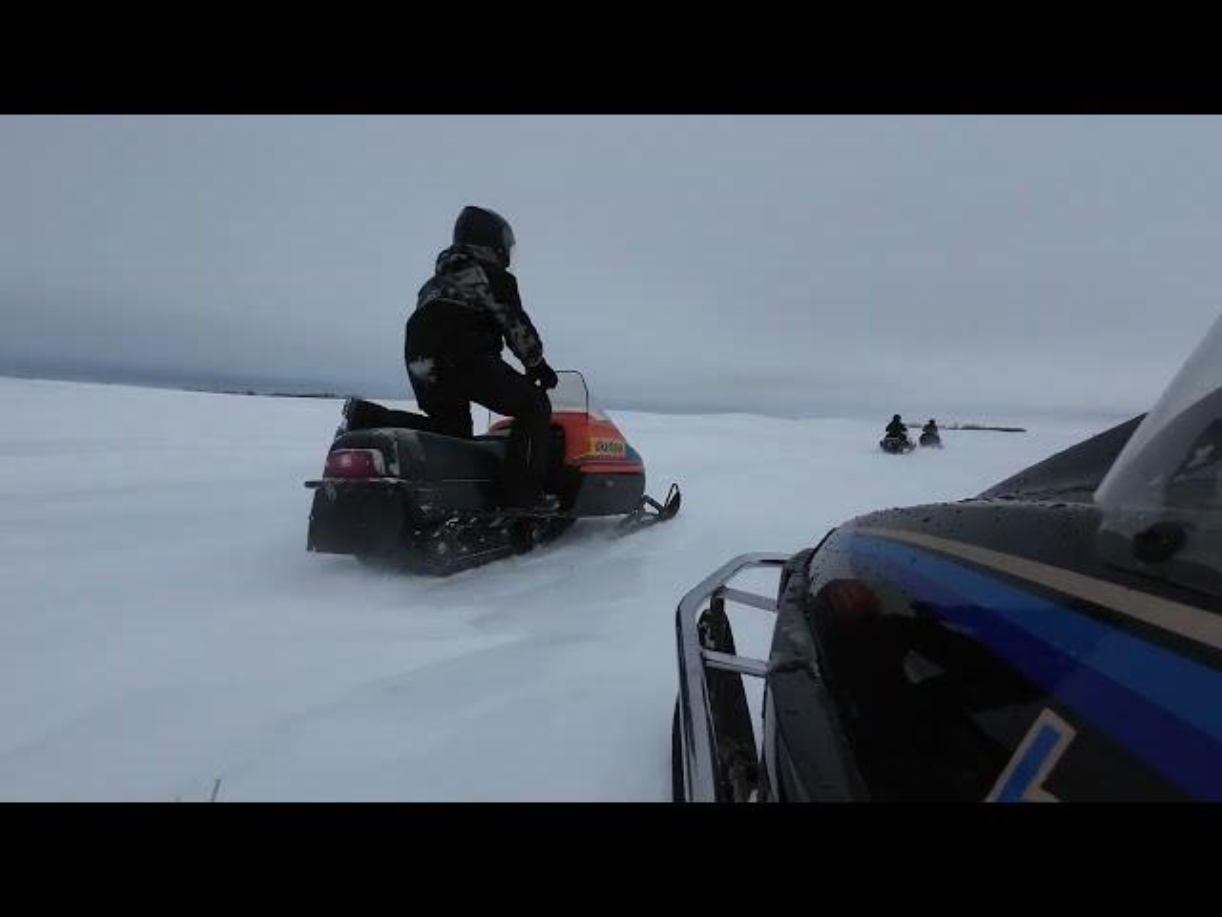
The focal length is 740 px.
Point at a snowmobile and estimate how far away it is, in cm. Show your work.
Location: (463, 486)
Opposite edges: (314, 501), (676, 486)
Size in the image = √((676 - 314)² + (501 - 486)²) = 362 px
Actual size ≈ 169.0 cm
Distance from the camera = focal length × actual size / size in the image = 740 × 169.0 / 362 = 345.5 cm
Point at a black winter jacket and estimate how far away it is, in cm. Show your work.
Location: (468, 314)
Opposite edges: (403, 352), (516, 287)
Size in the image = √((516 - 403)² + (352 - 287)²) = 130 px
Actual size ≈ 64.5 cm
Distance from the camera = focal length × actual size / size in the image = 740 × 64.5 / 130 = 367.2 cm
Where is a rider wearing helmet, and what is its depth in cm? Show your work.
Location: (476, 352)
Opposite edges: (461, 214), (518, 505)
Size in the image = √((518 - 461)² + (505 - 214)²) = 297 px
Actual size ≈ 148.3 cm
Distance from the camera = focal length × actual size / size in the image = 740 × 148.3 / 297 = 369.5 cm
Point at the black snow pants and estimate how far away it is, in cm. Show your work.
Location: (503, 402)
Opposite edges: (445, 365), (547, 474)
Size in the image = √((547 - 445)² + (474 - 365)²) = 149 px
Actual size ≈ 76.3 cm
Distance from the camera = focal length × actual size / size in the image = 740 × 76.3 / 149 = 378.9 cm
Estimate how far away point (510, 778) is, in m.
1.881
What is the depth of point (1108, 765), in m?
1.072
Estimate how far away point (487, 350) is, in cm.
369.4
